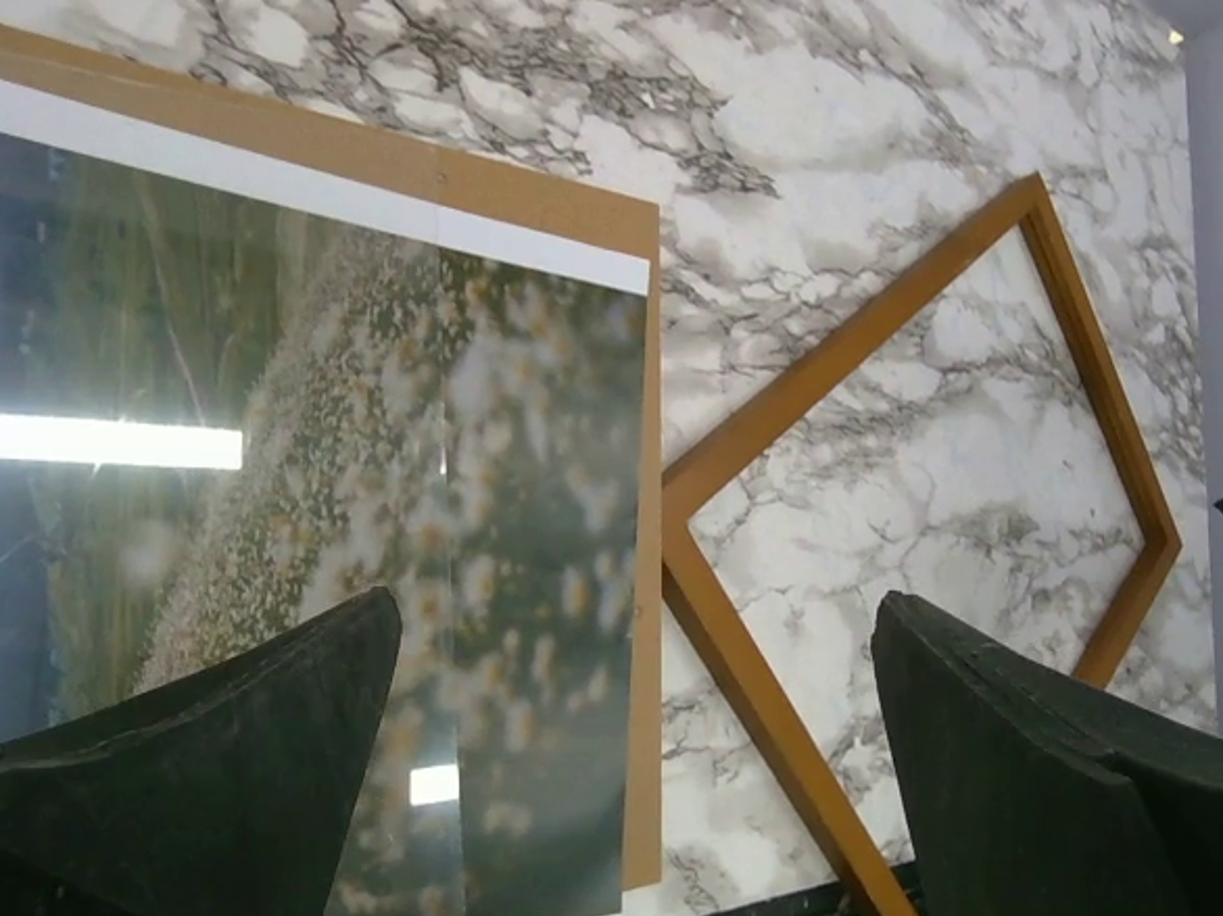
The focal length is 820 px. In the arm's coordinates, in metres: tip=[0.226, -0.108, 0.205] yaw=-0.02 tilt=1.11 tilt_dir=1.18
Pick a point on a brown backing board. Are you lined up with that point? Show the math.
Brown backing board: pixel (481, 186)
Spot straight below the gripper: (348, 609)
Offset right in the image: about 0.043 m
Offset up in the image: about 0.174 m
Image right, in the arm's axes = (cos(yaw), sin(yaw)) = (cos(-0.02), sin(-0.02)) = (1.000, -0.020)
Image up, in the arm's axes = (-sin(yaw), cos(yaw)) = (0.020, 1.000)
Move = offset right * image right + offset up * image up = 0.043 * (1.000, -0.020) + 0.174 * (0.020, 1.000) = (0.046, 0.173) m
Goal = tip + move = (0.226, -0.108) + (0.046, 0.173) = (0.272, 0.065) m
Length of the move = sqrt(0.046^2 + 0.173^2) = 0.179 m
Lined up (within 0.02 m)? 0.179 >= 0.02, so no
